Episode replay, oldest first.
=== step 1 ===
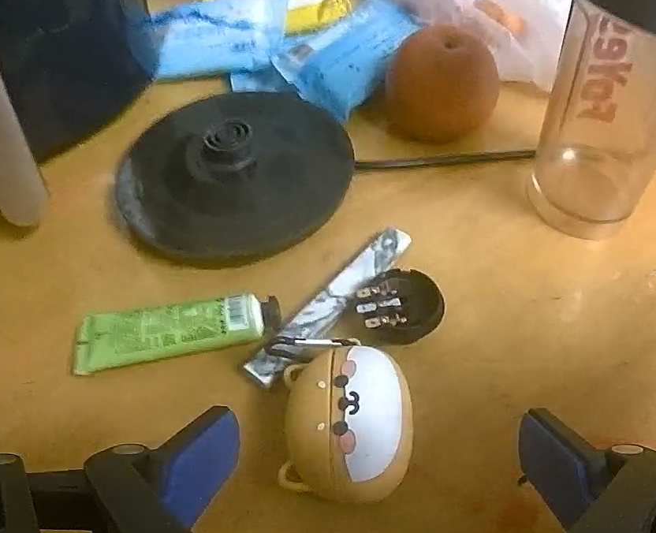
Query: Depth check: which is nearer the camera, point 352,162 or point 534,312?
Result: Point 534,312
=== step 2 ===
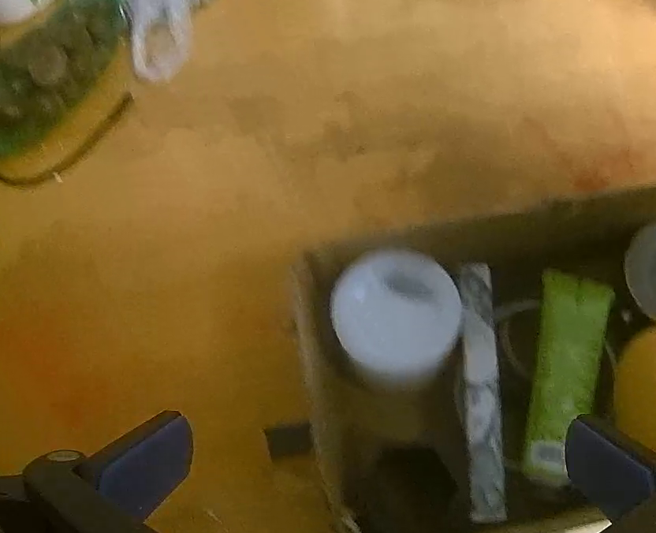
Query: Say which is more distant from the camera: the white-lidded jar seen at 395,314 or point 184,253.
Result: Point 184,253
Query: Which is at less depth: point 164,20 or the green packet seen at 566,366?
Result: The green packet seen at 566,366
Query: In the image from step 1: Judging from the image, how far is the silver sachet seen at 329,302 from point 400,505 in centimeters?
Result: 11 cm
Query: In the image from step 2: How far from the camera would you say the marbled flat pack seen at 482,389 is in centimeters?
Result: 25 cm
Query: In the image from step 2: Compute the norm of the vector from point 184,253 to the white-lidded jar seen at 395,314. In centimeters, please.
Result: 16 cm
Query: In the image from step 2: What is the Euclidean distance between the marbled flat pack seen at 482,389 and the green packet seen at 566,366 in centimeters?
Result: 4 cm
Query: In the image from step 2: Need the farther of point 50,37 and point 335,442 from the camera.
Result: Point 50,37
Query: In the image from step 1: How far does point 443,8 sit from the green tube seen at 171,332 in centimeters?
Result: 32 cm
